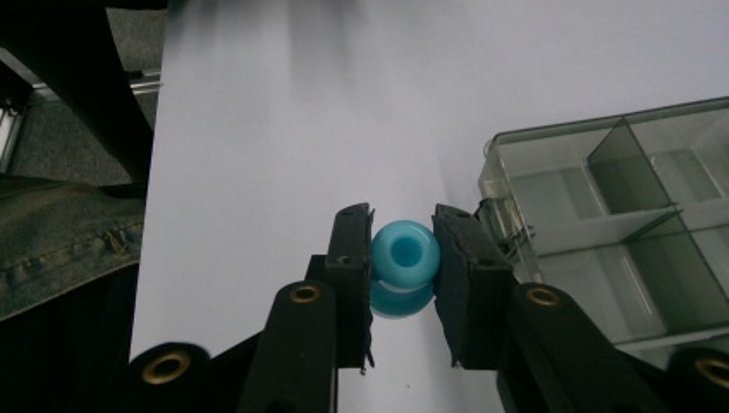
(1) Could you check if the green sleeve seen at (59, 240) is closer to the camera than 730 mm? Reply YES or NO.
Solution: YES.
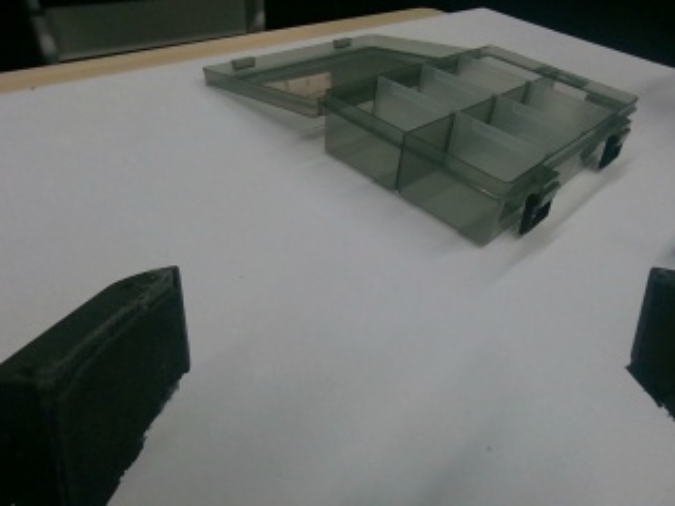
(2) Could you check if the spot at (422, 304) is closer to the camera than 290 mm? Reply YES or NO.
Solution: YES.
